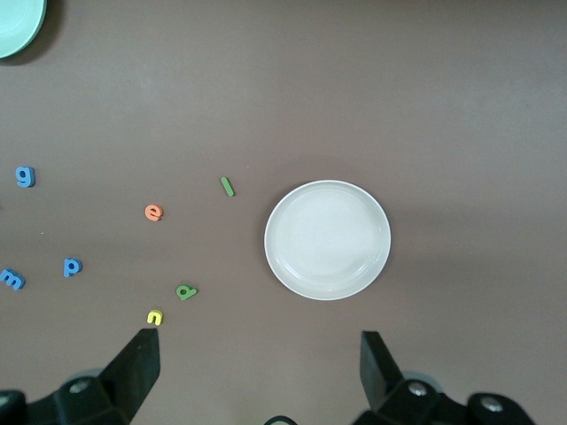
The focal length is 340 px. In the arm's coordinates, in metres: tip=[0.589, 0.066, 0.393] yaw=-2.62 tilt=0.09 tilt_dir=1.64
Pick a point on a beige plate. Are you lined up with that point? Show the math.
Beige plate: pixel (328, 240)
Where the gripper would land: (285, 204)
Gap right in the picture ≈ 0.068 m
Gap up in the picture ≈ -0.062 m
Picture right, in the arm's axes = (cos(yaw), sin(yaw)) = (cos(-2.62), sin(-2.62)) = (-0.867, -0.498)
Picture up, in the arm's axes = (-sin(yaw), cos(yaw)) = (0.498, -0.867)
Move = gap right * picture right + gap up * picture up = 0.068 * (-0.867, -0.498) + (-0.062) * (0.498, -0.867) = (-0.090, 0.020) m
New position = tip + move = (0.589, 0.066) + (-0.090, 0.020) = (0.499, 0.086) m
Distance to move = sqrt((-0.090)^2 + 0.020^2) = 0.092 m
Lined up (within 0.02 m)? 0.092 >= 0.02, so no
